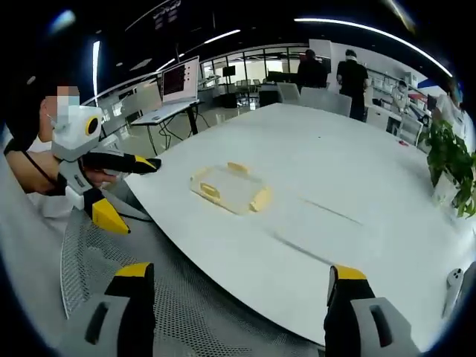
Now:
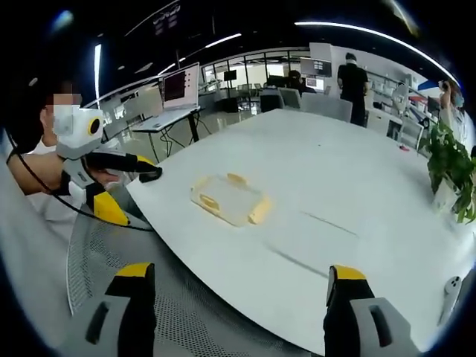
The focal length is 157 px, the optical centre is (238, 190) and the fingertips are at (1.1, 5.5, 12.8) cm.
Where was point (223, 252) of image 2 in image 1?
[224, 241]
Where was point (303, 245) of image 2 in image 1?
[306, 233]
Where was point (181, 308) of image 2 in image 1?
[181, 302]
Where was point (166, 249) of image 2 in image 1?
[165, 239]
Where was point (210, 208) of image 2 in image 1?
[210, 197]
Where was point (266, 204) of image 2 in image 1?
[267, 192]
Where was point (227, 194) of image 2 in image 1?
[228, 183]
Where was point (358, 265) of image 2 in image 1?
[359, 259]
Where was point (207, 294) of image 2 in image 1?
[208, 285]
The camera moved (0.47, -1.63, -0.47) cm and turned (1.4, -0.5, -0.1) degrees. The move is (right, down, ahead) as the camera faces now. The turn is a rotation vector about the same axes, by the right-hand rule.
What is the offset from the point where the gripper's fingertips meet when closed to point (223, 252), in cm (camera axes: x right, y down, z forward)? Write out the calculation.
Same point in image 1: (224, 241)
Lens distortion: small
Without the rotation = (224, 241) rotated by (-1.4, 0.5, 0.1) degrees = (225, 245)
Disparity in y = 245 − 252 = -7 px, too small to triangulate
Depth ≈ 25.9 cm
Right of the camera ≈ -2.7 cm
Down from the camera ≈ 10.9 cm
Offset = (right, down, depth) − fingertips = (-2.7, 10.9, 25.9) − (1.1, 5.5, 12.8) = (-3.8, 5.4, 13.1) cm
Between the fingers? no
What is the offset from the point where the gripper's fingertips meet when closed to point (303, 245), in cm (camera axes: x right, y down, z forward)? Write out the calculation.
Same point in image 1: (306, 233)
Lens distortion: small
Without the rotation = (306, 233) rotated by (-1.4, 0.5, 0.1) degrees = (308, 237)
Disparity in y = 237 − 245 = -8 px, too small to triangulate
Depth ≈ 24.7 cm
Right of the camera ≈ 11.4 cm
Down from the camera ≈ 9.8 cm
Offset = (right, down, depth) − fingertips = (11.4, 9.8, 24.7) − (1.1, 5.5, 12.8) = (10.3, 4.3, 11.9) cm
Between the fingers? no
